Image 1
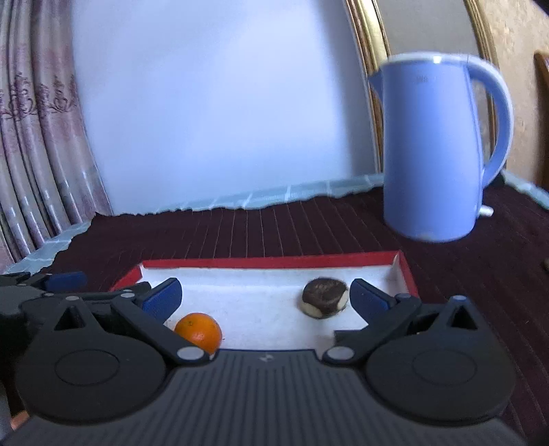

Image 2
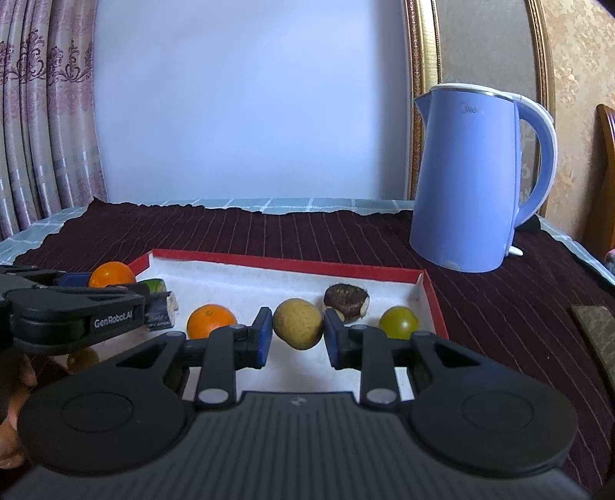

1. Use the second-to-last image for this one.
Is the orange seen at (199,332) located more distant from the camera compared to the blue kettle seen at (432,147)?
No.
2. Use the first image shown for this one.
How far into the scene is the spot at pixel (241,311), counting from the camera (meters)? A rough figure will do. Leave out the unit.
0.24
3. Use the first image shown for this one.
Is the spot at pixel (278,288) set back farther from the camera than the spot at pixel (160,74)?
No.
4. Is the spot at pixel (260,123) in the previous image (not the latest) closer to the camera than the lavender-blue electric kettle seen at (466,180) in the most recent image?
No.
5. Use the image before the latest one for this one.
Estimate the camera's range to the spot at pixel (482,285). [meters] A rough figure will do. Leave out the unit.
0.18
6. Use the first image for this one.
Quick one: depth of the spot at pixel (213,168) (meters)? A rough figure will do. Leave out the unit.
0.89
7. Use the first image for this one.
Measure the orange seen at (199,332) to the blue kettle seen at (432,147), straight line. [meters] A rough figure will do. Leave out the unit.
0.31
